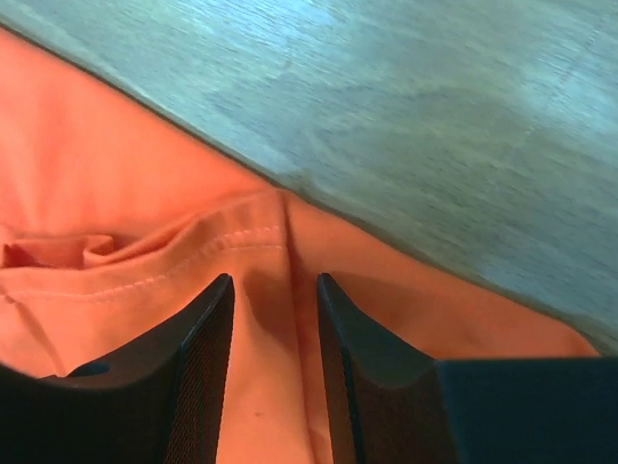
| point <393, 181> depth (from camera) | 14.3 cm |
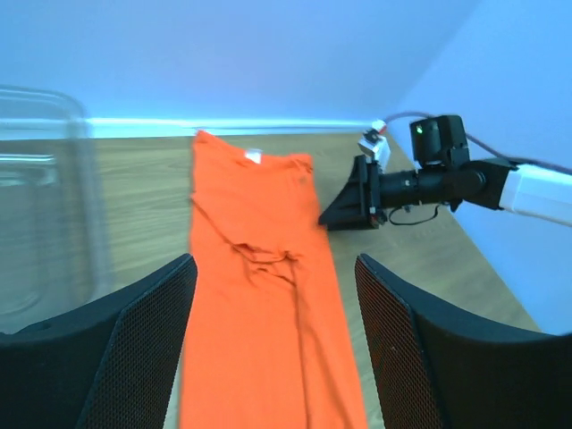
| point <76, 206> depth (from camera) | 45.0 cm |
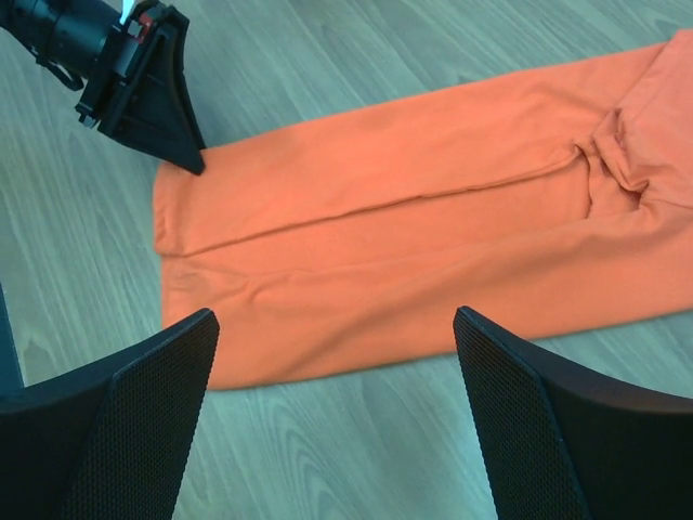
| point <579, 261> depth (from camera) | 31.1 cm |
